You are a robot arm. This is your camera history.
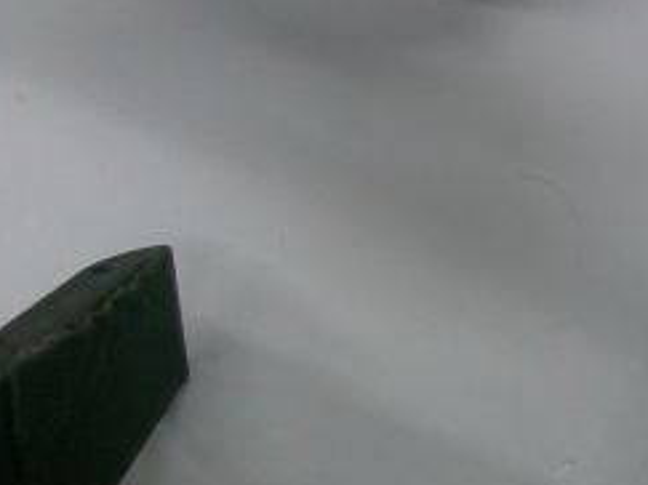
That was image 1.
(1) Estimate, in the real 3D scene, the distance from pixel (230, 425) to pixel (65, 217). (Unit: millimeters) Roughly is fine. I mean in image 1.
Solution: 53 mm
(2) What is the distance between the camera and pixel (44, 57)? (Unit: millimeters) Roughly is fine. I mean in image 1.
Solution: 138 mm
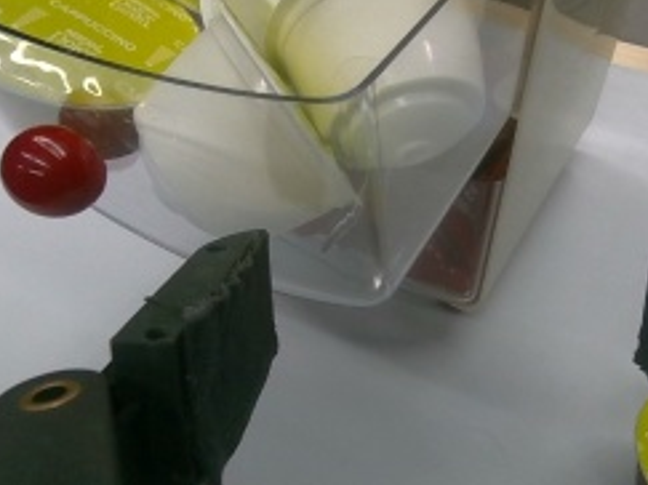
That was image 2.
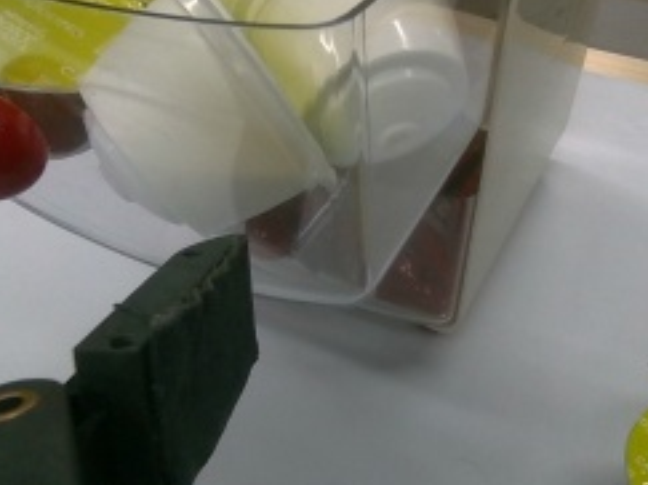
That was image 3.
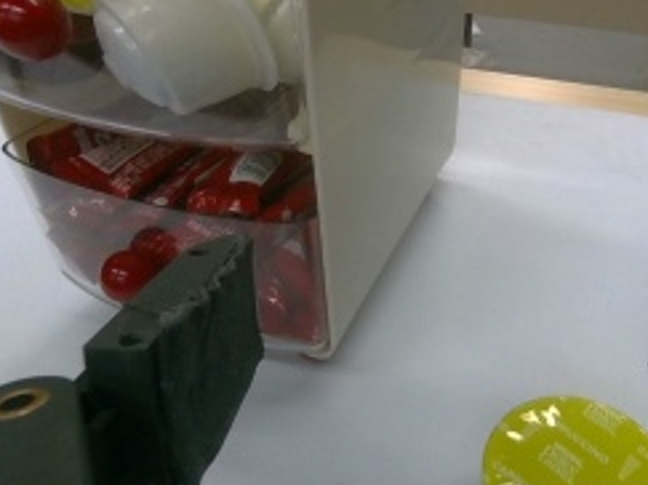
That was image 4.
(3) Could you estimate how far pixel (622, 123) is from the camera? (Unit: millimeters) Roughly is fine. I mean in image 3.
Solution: 334 mm
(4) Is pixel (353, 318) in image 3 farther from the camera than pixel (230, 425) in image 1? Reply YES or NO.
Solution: YES
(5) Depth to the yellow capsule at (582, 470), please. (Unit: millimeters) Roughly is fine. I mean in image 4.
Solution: 150 mm
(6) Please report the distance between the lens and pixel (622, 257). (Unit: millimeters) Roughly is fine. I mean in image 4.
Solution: 268 mm
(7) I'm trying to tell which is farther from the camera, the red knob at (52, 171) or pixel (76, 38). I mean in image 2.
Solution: Pixel (76, 38)
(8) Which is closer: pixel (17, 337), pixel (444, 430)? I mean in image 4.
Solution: Pixel (444, 430)
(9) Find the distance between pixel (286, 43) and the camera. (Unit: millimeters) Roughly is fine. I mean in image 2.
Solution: 127 mm
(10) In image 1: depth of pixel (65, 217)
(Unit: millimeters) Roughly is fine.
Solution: 119 mm
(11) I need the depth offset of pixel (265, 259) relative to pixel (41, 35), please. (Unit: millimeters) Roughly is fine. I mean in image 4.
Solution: 49 mm
